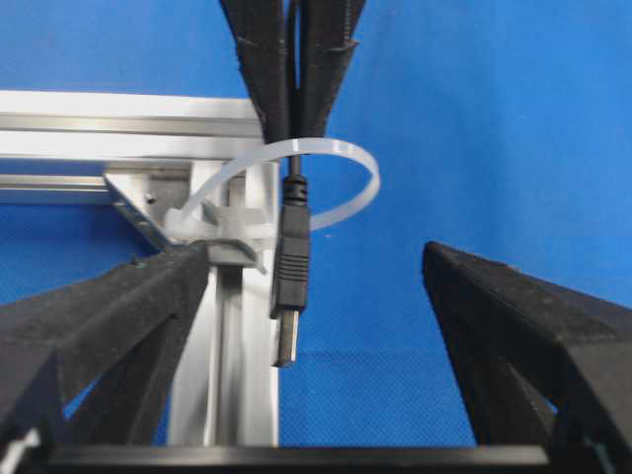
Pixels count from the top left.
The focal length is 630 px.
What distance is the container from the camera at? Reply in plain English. I don't see any container in this image.
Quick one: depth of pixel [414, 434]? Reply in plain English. Pixel [414, 434] sits about 19.9 cm away.
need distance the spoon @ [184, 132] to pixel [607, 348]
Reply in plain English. The camera can't see the spoon from here.
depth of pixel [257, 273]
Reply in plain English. Somewhere near 19.3 cm.
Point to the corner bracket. [139, 202]
